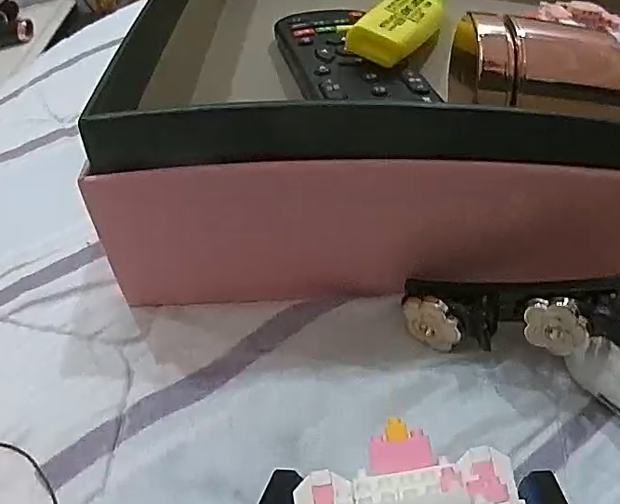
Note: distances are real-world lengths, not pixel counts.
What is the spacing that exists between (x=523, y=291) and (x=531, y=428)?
0.033m

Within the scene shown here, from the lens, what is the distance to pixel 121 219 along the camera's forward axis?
0.133m

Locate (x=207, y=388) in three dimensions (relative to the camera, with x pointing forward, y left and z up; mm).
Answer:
(135, 25, -32)

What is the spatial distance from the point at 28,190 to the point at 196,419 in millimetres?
114

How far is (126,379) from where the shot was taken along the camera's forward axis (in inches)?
5.40

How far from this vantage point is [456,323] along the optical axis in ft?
0.439

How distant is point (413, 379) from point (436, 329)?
1.4cm

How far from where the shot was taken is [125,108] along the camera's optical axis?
14.1 cm

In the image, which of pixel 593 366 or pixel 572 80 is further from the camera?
pixel 572 80

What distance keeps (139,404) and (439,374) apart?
0.244ft

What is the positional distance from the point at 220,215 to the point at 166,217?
0.013 meters

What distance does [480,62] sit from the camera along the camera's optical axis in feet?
0.538

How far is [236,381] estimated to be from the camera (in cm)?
13.6

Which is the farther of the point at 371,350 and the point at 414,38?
the point at 414,38

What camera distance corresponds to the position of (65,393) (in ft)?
0.441

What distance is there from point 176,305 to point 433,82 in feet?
0.456

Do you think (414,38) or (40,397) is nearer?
(40,397)

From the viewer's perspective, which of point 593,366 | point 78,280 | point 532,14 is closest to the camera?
point 593,366

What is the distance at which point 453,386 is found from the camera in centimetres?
13.4

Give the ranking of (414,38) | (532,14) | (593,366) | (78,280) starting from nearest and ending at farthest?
1. (593,366)
2. (78,280)
3. (414,38)
4. (532,14)

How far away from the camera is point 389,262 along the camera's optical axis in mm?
144

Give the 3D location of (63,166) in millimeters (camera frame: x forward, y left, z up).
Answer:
(197, 91, 33)

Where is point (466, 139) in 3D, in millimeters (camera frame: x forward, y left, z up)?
(119, -33, 25)
